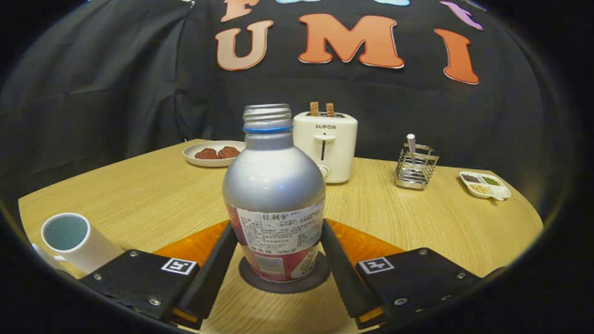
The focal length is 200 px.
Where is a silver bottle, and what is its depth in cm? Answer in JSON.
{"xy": [275, 184], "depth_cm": 10.0}
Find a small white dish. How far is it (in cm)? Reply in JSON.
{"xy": [217, 144], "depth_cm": 72.1}
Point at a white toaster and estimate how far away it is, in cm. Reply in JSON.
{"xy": [324, 133], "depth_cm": 37.2}
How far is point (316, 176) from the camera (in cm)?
11.2
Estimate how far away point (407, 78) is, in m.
0.50
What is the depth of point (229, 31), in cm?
71.9
